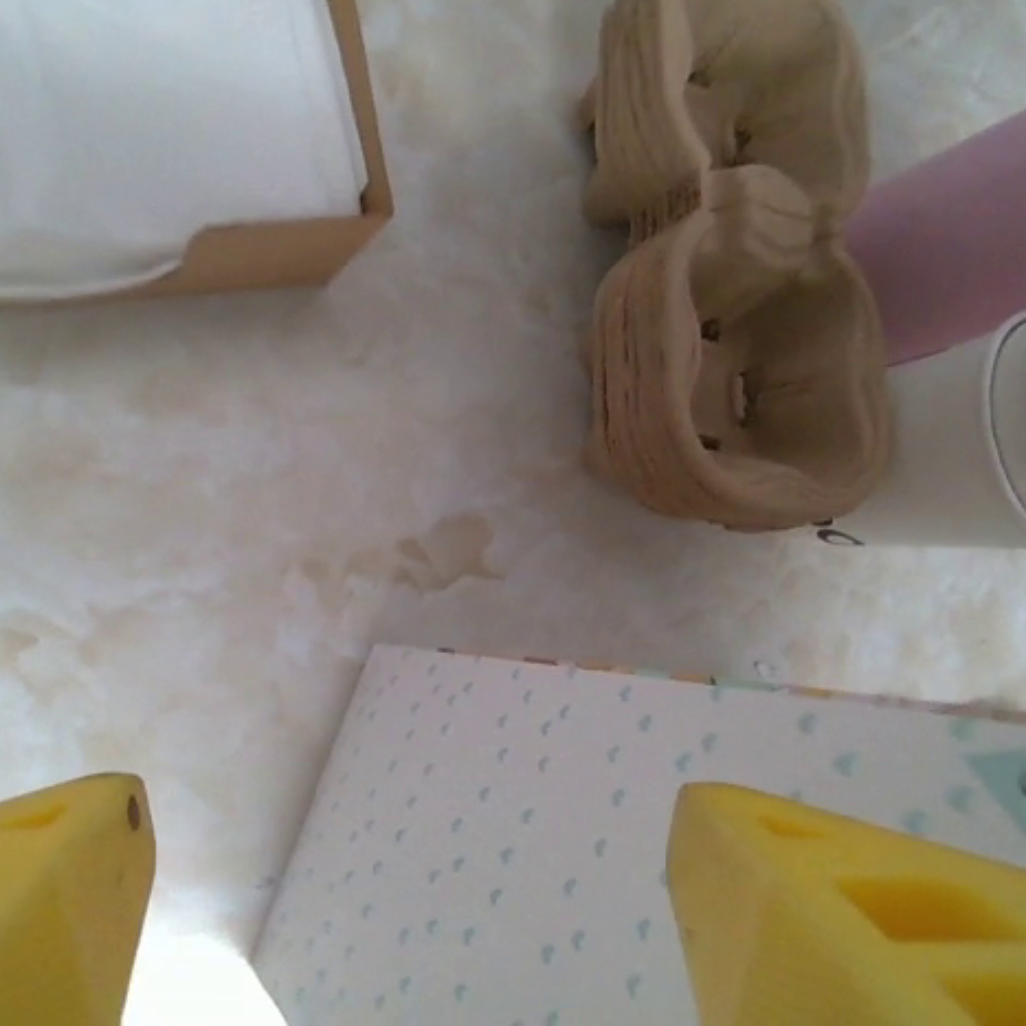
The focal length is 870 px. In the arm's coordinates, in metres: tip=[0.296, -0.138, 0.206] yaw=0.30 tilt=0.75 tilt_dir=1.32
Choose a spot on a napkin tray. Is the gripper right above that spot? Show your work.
Napkin tray: pixel (49, 126)
Going straight down, the gripper lands at: (131, 708)
Offset right in the image ~ -0.039 m
Offset up in the image ~ 0.158 m
Image right, in the arm's axes = (cos(yaw), sin(yaw)) = (cos(0.30), sin(0.30)) = (0.955, 0.296)
Image up, in the arm's axes = (-sin(yaw), cos(yaw)) = (-0.296, 0.955)
Move = offset right * image right + offset up * image up = -0.039 * (0.955, 0.296) + 0.158 * (-0.296, 0.955) = (-0.084, 0.139) m
New position = tip + move = (0.296, -0.138) + (-0.084, 0.139) = (0.212, 0.001) m
Length of the move = sqrt((-0.084)**2 + 0.139**2) = 0.162 m
Lined up (within 0.02 m)? 0.162 >= 0.02, so no
